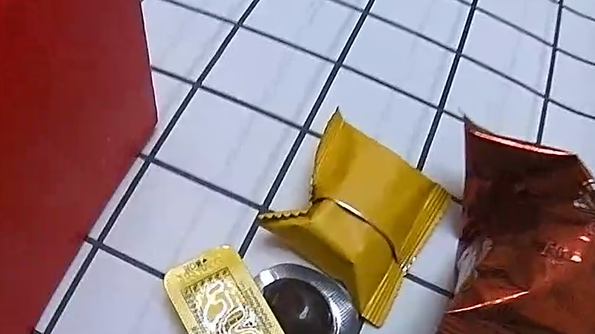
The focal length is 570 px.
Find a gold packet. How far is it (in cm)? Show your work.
Position in the image: (373, 209)
Endpoints: (321, 269), (402, 158)
Apparent span = √((402 − 321)² + (269 − 158)²) = 137 px
Actual span ≈ 4.7 cm
Depth = focal length × actual span ÷ apparent span = 570 × 4.7 ÷ 137 = 19.6 cm
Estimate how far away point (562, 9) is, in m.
0.261
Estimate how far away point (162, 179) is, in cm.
20.6
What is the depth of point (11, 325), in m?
0.164
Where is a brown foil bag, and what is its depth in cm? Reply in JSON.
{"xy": [529, 313], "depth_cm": 14.6}
